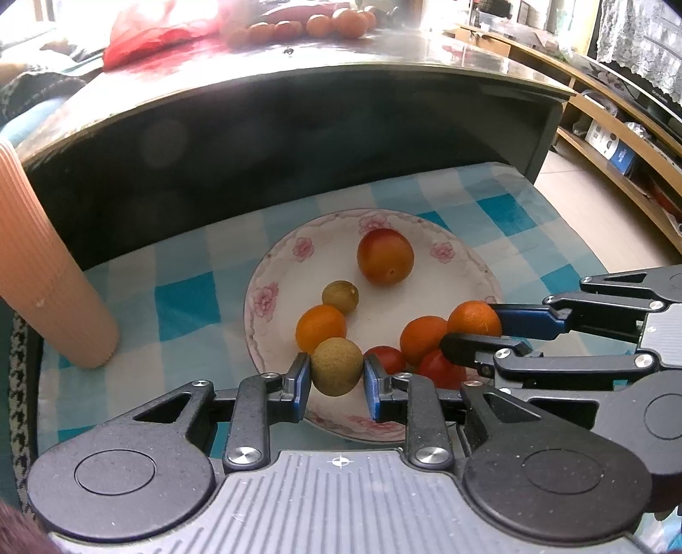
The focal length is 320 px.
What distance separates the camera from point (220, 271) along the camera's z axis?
0.26 metres

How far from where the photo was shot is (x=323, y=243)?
254 millimetres

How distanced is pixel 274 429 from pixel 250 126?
0.723 ft

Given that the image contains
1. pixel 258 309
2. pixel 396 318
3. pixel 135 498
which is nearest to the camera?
pixel 135 498

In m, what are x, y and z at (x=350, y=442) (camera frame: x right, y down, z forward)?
(0.006, 0.098, 0.187)

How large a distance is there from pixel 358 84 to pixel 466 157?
180 millimetres

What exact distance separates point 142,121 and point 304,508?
242 mm

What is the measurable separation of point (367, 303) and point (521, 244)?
181 mm

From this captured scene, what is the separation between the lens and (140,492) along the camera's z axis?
0.131 ft

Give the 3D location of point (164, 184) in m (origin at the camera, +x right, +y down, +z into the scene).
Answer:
(-0.147, -0.087, 0.228)

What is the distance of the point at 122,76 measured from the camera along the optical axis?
27.5cm

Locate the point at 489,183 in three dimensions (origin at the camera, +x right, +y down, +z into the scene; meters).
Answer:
(0.179, -0.126, 0.338)

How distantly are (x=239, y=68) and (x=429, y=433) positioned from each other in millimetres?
257

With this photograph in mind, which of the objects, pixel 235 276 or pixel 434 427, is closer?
pixel 434 427

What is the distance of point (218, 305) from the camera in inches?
9.44

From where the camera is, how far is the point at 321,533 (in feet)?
0.12

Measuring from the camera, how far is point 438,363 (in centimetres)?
17.3

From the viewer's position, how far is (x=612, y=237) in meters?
0.76

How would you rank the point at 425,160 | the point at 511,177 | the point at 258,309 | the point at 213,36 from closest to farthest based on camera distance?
the point at 258,309, the point at 425,160, the point at 511,177, the point at 213,36

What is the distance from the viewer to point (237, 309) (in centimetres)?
23.9

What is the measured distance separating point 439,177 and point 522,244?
11.7 centimetres

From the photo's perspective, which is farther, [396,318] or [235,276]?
[235,276]
